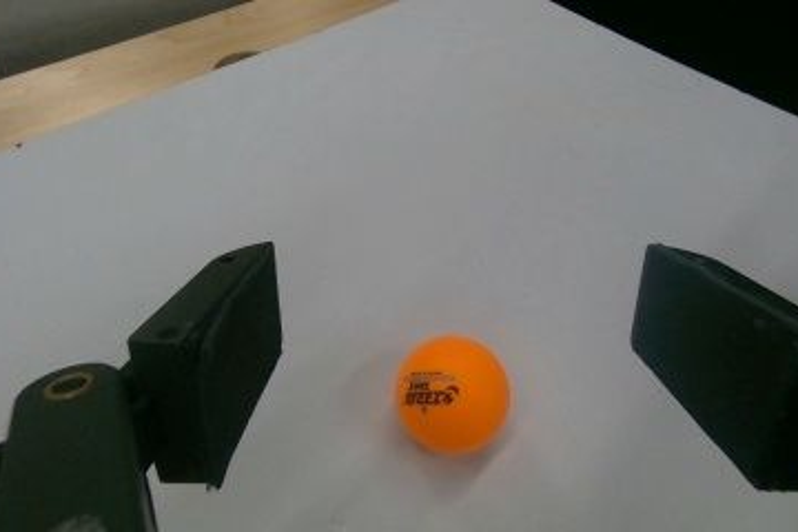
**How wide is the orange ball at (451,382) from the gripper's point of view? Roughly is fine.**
around 38 mm

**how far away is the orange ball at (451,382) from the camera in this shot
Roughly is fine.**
around 153 mm

